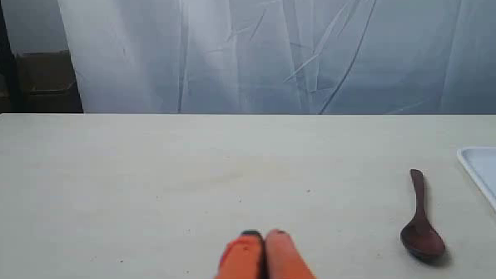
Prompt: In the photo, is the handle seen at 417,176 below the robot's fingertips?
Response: no

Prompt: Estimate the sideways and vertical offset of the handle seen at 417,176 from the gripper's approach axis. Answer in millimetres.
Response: 193mm right; 140mm down

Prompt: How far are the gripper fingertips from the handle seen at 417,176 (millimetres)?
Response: ~440mm

